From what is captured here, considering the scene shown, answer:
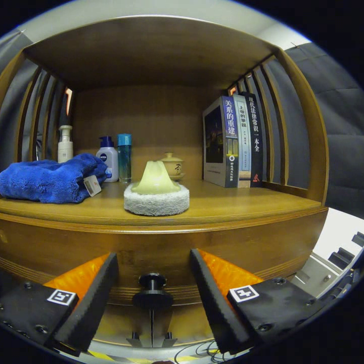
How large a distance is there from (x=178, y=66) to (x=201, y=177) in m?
0.407

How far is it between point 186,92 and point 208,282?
1.948 ft

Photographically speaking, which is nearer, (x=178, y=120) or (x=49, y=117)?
(x=49, y=117)

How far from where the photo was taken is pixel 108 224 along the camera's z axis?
0.144 meters

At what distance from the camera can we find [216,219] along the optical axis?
6.53 inches

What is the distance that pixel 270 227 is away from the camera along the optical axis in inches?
6.55

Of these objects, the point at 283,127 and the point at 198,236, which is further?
the point at 283,127

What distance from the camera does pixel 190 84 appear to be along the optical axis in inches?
18.89

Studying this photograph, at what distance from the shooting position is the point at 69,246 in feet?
0.407

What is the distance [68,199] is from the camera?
0.586ft

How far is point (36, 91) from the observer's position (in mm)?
212

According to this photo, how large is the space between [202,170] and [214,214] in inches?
15.01

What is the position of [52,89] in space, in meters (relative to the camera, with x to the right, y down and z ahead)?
(-0.326, -0.298, 0.270)

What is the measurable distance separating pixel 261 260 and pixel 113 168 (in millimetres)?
404

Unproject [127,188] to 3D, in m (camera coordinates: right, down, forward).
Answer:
(-0.065, 0.009, 0.190)

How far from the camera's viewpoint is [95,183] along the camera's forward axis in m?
0.266

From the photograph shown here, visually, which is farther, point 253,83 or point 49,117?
point 253,83
